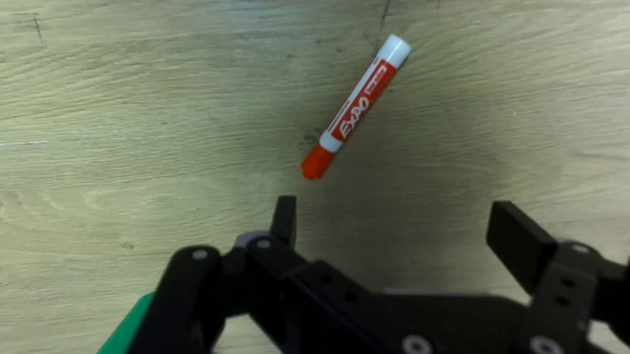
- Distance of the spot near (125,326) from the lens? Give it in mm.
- Approx. 287 mm
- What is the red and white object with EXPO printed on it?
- A dry-erase marker
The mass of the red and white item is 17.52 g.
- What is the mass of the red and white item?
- The red and white item has a mass of 17.52 g.
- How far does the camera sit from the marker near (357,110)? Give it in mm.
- Approx. 265 mm
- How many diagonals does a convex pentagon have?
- A convex pentagon has five diagonals.
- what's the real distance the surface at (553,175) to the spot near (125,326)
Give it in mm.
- Approx. 367 mm
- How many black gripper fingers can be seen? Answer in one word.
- Two
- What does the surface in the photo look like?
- Light wood grain
